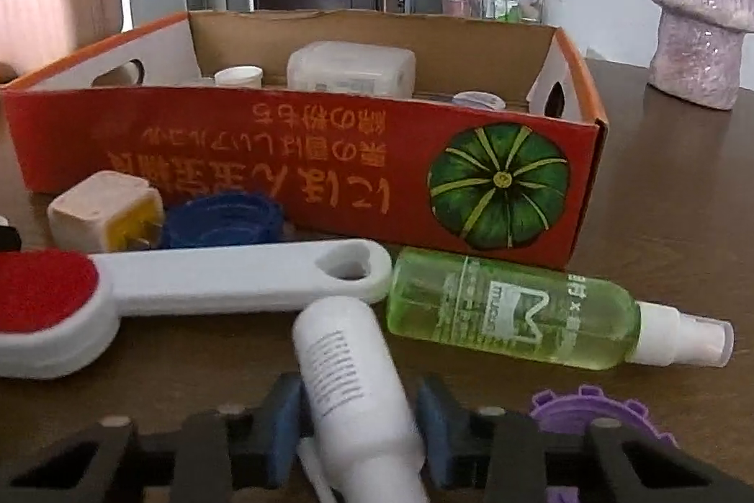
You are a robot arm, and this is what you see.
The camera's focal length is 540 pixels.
> If the column index for the white bottle located at (347,369) were accidentally copied from the green spray bottle located at (510,311), would it be too large or too small, with columns numbered left to right?
Too large.
> To tow the white bottle located at (347,369) farther from the green spray bottle located at (510,311), which way should the robot drag it, right or left?
Left.
